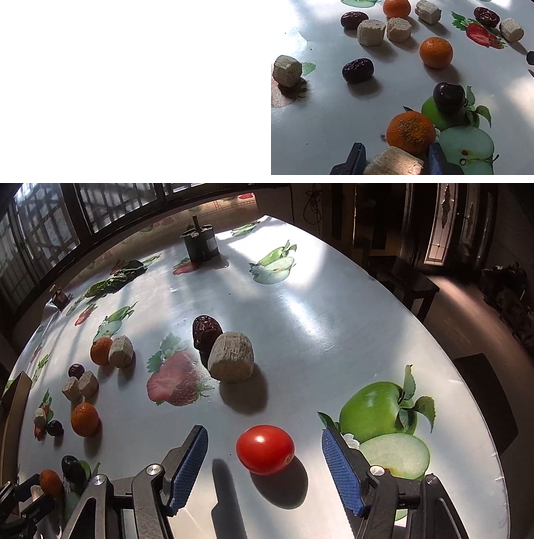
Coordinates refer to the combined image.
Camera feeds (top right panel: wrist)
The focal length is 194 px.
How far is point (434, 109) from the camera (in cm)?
15.8
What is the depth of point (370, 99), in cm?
15.6
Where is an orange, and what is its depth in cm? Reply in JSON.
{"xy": [411, 133], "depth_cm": 12.0}
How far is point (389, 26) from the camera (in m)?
0.200
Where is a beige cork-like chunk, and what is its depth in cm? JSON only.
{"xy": [393, 173], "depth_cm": 10.0}
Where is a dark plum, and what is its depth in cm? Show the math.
Pixel: (449, 97)
Opposite edges: (432, 97), (465, 102)
Span in pixels = sqrt((465 - 432)**2 + (102 - 97)**2) = 33 px
Real span ~ 2.7 cm
Depth = focal length * real span / span in pixels = 194 * 2.7 / 33 = 15.9 cm
